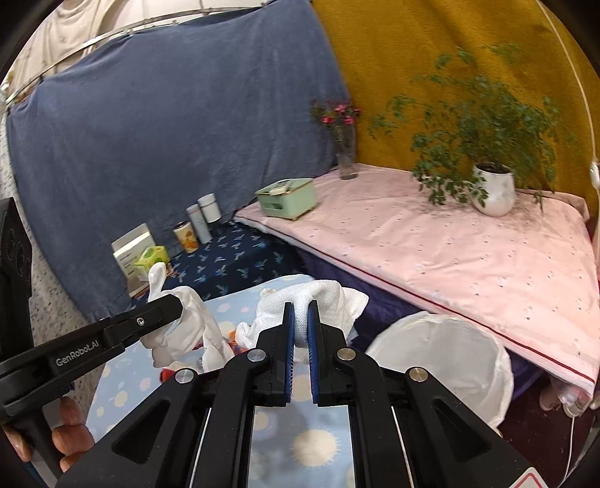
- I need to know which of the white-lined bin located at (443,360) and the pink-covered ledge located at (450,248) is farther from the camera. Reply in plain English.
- The pink-covered ledge lies farther out.
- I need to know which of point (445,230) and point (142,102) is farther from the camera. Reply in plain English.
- Point (142,102) lies farther out.
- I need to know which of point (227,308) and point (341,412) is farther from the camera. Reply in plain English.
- Point (227,308) lies farther out.
